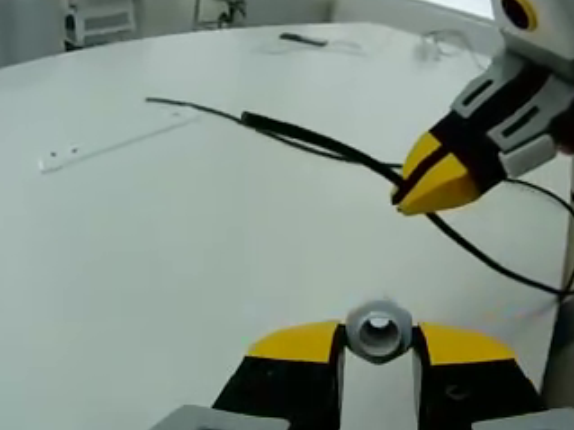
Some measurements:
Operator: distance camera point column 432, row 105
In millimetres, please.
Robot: 816mm
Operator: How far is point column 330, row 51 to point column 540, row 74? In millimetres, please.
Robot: 1074mm
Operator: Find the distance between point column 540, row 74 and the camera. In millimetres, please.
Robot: 186mm
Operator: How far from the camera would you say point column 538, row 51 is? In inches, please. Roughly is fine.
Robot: 7in
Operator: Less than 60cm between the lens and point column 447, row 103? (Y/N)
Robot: N
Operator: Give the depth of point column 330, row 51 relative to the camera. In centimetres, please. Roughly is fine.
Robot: 116cm
